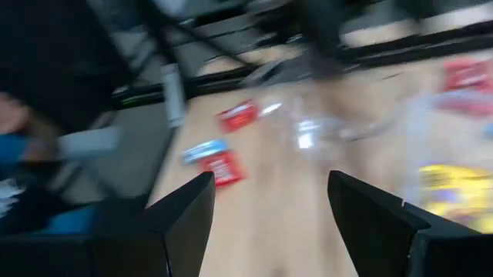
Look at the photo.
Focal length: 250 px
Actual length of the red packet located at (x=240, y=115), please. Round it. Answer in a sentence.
The longest visible dimension of the red packet located at (x=240, y=115) is 0.09 metres.

